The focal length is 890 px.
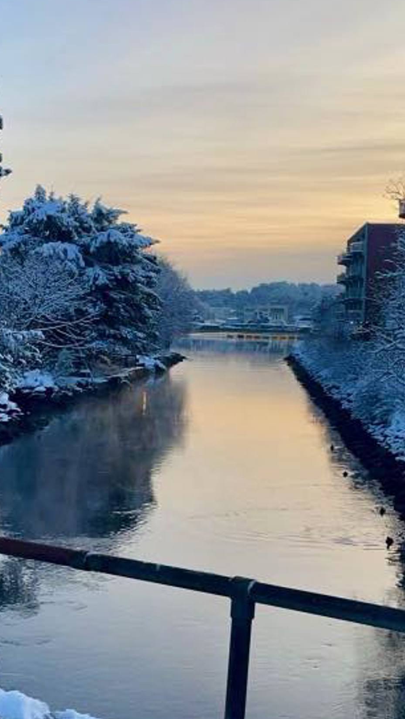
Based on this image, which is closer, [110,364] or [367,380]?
[367,380]

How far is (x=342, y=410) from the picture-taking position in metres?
46.3

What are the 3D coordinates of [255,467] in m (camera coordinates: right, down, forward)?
(1.64, 3.38, 27.73)

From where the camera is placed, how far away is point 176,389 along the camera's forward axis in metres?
59.0

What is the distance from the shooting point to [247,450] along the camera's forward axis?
31.3 metres

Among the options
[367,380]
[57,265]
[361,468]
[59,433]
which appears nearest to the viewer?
[361,468]

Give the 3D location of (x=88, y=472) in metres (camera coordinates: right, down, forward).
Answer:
(-3.24, 3.21, 25.15)

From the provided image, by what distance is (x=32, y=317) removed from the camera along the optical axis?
45906 mm

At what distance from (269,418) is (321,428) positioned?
12.7 ft

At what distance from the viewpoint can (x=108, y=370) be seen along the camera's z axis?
226 feet

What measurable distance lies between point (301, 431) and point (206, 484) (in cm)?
1498

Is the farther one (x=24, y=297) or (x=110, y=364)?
(x=110, y=364)

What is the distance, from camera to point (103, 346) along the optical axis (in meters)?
60.2

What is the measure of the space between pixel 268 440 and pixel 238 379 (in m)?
37.2

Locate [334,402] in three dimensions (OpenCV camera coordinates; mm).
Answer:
(7488, 2503, 51178)

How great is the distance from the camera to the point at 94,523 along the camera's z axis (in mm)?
18354

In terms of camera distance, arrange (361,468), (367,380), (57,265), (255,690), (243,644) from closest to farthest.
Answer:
1. (243,644)
2. (255,690)
3. (361,468)
4. (367,380)
5. (57,265)

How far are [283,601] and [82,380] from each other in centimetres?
5409

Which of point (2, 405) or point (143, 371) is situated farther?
point (143, 371)

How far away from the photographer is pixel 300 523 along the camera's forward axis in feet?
64.6

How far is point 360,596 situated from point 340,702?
4212 millimetres

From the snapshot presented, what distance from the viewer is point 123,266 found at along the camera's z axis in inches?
2372

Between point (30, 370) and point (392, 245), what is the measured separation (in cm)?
2123
